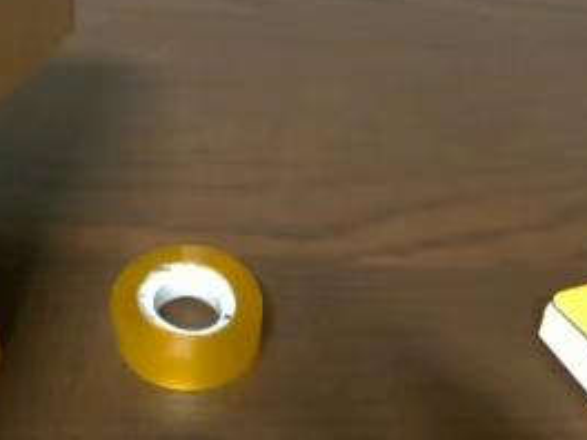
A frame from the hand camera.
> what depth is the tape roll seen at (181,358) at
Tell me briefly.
Somewhere near 0.249 meters.
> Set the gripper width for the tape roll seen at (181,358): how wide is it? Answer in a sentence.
It's about 0.053 meters across.
